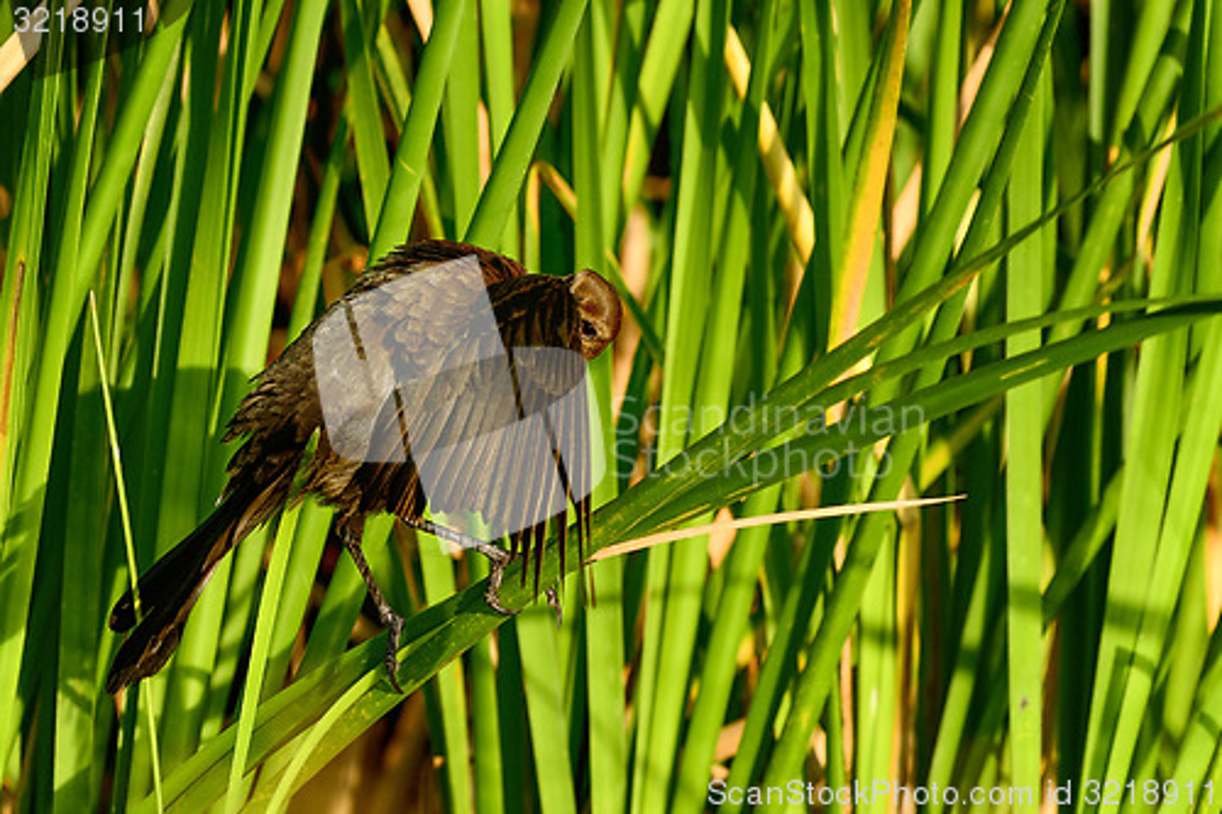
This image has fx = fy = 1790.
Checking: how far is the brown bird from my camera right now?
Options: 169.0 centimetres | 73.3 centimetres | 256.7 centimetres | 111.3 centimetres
73.3 centimetres
